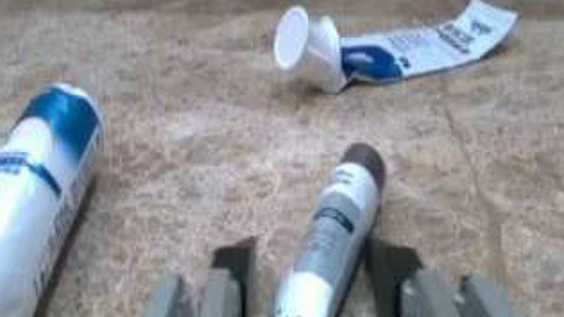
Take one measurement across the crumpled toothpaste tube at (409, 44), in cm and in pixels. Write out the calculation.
Actual span: about 14.5 cm
Opposite edges: (272, 52), (505, 40)
Apparent span = sqrt((505 - 272)^2 + (52 - 40)^2) = 233 px
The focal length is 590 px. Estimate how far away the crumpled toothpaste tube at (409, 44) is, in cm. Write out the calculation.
Distance from the camera = focal length * actual span / apparent span = 590 * 14.5 / 233 = 36.7 cm
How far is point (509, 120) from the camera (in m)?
0.299
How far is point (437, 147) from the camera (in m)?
0.285
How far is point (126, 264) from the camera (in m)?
0.238
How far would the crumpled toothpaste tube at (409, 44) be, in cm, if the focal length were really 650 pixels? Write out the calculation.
Distance from the camera = focal length * actual span / apparent span = 650 * 14.5 / 233 = 40.5 cm
